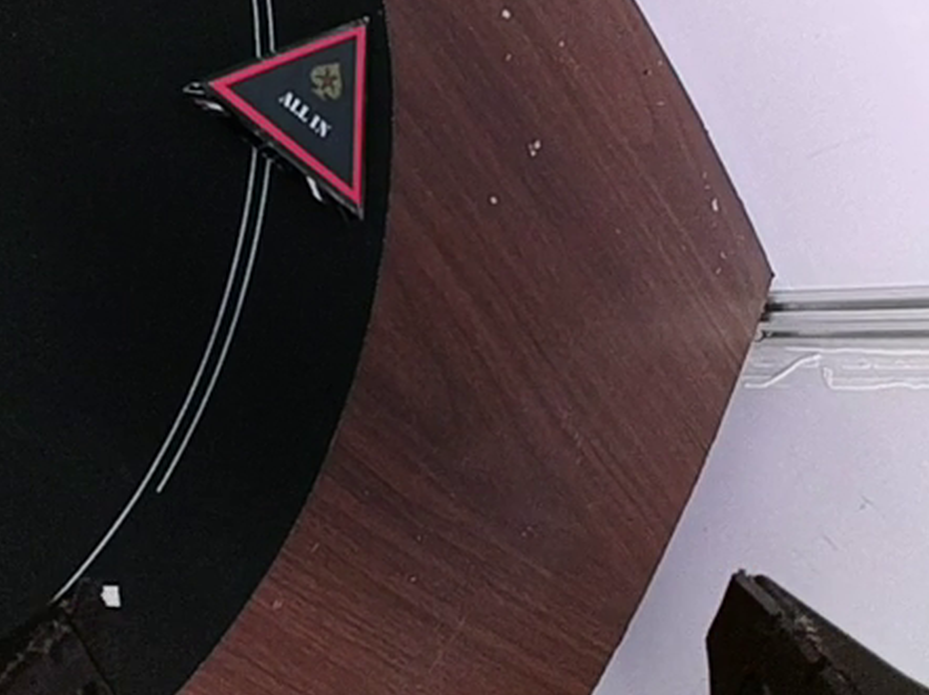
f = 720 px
Question: Please estimate how far the small red-and-black triangular marker lies ahead of the gripper tips along its pointing axis.
Answer: ~6.0 in

Question: Q: in the gripper's own frame, how should the end effector translate to align with the small red-and-black triangular marker?
Answer: 1.4 in left, 1.7 in up

